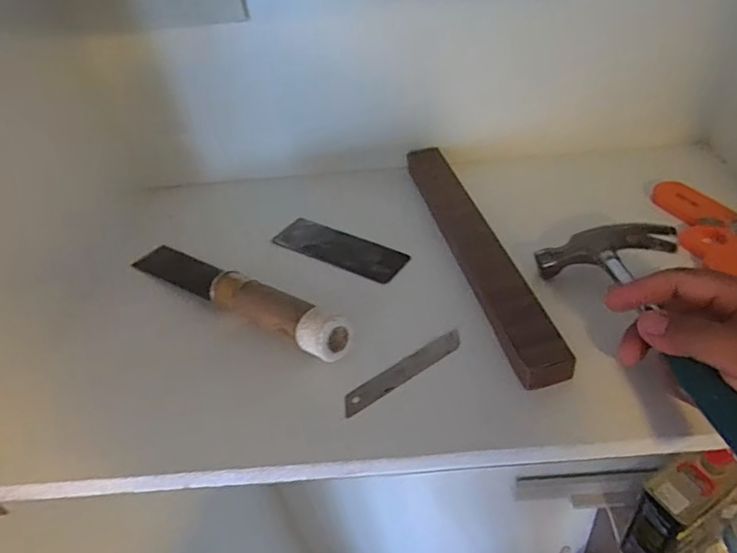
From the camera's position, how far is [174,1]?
490 millimetres

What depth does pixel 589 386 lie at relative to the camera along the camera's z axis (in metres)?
0.367

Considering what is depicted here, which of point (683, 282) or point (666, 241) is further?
point (666, 241)

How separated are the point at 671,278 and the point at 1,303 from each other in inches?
19.29

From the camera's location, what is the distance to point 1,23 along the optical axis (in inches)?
17.55

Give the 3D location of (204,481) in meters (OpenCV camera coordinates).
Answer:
(-0.102, 0.131, 0.352)

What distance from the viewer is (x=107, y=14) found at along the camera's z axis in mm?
496

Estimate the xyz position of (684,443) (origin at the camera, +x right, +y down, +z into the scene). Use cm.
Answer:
(19.3, 10.2, 30.6)

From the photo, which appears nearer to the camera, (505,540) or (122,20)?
(122,20)

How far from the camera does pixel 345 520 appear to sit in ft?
4.168

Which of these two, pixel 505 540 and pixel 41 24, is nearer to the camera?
pixel 41 24

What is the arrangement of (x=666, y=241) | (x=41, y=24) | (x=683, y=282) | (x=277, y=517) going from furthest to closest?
1. (x=277, y=517)
2. (x=41, y=24)
3. (x=666, y=241)
4. (x=683, y=282)

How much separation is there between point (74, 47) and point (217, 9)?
0.123m

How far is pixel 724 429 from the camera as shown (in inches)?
10.08

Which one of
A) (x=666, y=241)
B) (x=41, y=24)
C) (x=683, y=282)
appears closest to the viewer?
(x=683, y=282)

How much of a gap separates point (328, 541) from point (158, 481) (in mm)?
1079

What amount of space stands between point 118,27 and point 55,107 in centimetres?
9.2

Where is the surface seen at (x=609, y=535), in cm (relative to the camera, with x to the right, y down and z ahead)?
(50.3, 54.0, 105.9)

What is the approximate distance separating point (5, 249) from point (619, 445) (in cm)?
47.7

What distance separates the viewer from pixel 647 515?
2.799 ft

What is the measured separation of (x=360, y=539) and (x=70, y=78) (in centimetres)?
117.4

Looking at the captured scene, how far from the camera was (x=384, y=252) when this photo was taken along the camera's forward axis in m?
0.481

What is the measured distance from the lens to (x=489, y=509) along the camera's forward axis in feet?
3.849
